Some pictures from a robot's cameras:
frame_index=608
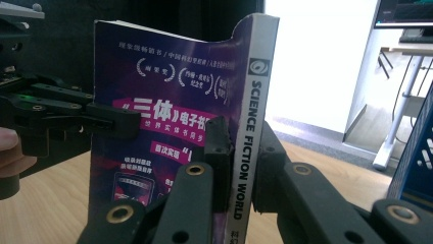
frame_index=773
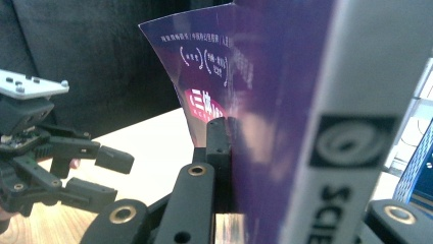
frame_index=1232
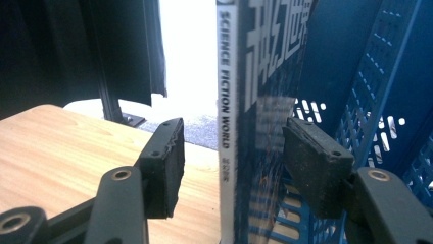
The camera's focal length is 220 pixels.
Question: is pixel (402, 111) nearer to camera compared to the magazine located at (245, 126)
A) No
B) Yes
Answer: A

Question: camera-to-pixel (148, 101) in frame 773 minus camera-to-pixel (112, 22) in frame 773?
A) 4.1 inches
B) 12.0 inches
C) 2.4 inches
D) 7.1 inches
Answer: B

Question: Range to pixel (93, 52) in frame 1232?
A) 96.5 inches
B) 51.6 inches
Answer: B

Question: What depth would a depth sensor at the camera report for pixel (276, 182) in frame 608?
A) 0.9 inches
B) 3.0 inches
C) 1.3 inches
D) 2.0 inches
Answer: B

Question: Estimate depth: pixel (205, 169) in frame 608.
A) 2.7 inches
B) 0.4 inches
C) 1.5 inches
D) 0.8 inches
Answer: A

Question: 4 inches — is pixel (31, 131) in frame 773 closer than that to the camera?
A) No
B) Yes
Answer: A

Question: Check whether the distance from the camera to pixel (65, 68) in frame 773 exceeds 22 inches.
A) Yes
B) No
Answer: A

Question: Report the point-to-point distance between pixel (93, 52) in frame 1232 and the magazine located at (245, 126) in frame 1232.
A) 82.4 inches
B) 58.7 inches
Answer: B

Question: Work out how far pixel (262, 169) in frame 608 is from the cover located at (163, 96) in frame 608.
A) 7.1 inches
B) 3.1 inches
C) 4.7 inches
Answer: C

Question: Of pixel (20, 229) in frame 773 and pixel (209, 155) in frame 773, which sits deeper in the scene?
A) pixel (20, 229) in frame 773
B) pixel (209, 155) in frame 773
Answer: A

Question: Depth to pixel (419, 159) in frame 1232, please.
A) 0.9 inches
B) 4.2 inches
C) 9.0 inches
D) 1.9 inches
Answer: C

